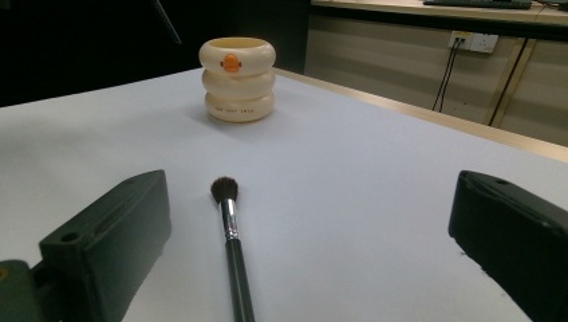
Looking at the picture, what's the actual width of the cup at (239, 78)? To fit around the cup at (239, 78), the fingers should spread 9.5 centimetres.
Given the cup at (239, 78) and the brush at (231, 248), return the one farther from the camera. Seen from the camera, of the cup at (239, 78) and the brush at (231, 248) the further one is the cup.
Measure the straight-line distance from the cup at (239, 78) to the brush at (231, 248). In the real scene, the cup at (239, 78) and the brush at (231, 248) are separated by 23.4 centimetres, point to point.
